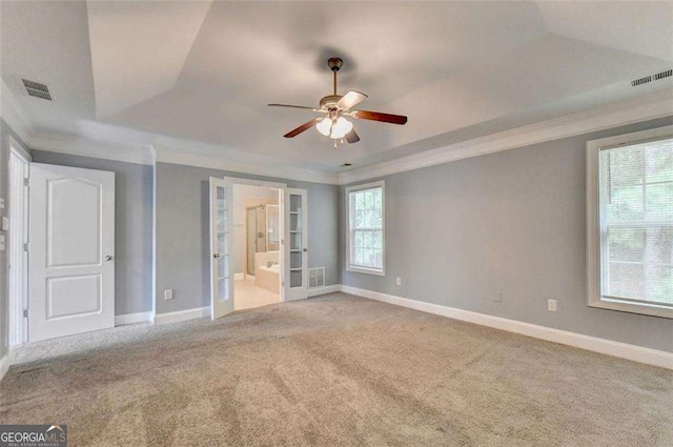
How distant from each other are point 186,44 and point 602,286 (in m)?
4.28

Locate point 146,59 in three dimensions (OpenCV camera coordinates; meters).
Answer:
(-1.40, -1.21, 2.18)

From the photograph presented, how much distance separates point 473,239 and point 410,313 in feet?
4.62

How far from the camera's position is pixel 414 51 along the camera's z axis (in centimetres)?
222

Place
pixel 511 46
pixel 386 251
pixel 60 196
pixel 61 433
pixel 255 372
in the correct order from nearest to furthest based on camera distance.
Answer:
pixel 61 433
pixel 511 46
pixel 255 372
pixel 60 196
pixel 386 251

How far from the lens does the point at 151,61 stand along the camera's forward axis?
2221 millimetres

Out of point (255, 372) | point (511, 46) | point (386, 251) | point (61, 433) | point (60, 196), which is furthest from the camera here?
point (386, 251)

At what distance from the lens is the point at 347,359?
2869 mm

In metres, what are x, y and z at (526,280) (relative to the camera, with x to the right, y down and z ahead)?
(2.26, 0.68, 3.53)

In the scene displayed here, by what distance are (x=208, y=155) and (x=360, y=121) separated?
237 centimetres

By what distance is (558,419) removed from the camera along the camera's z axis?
6.40ft

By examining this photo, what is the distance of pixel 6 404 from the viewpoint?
2127 mm

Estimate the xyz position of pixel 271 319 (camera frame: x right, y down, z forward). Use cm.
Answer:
(-92, 136, 421)

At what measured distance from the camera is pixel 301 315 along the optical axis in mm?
4410

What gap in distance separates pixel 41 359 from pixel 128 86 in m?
2.75

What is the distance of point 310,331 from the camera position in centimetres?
366

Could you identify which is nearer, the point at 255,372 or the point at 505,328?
the point at 255,372

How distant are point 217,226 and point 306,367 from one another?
2.60 m

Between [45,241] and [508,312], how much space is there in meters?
5.62

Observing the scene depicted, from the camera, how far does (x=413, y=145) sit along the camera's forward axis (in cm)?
415

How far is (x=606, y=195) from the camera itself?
298cm

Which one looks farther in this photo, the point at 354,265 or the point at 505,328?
the point at 354,265

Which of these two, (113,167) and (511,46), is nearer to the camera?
(511,46)
